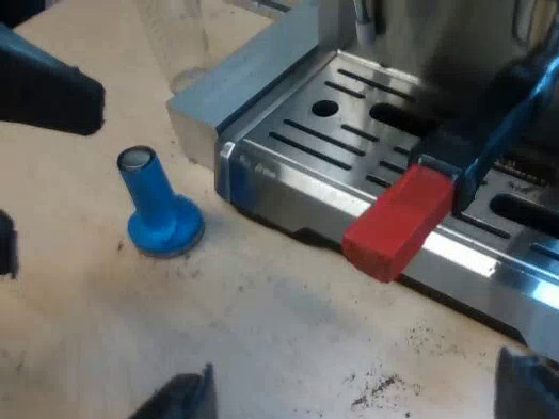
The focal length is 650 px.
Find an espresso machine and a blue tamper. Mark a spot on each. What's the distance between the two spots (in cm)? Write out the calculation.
Espresso machine: at (556, 244), depth: about 36.1 cm
Blue tamper: at (164, 223), depth: about 44.0 cm
Offset in the image plane: about 23.9 cm
Depth offset = 44.0 - 36.1 = 7.9 cm
Distance = sqrt(offset in the image plane^2 + depth offset^2) = sqrt(23.9^2 + 7.9^2) = 25.2 cm
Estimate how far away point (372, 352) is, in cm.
39.3
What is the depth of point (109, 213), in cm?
48.4
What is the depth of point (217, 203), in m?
0.482
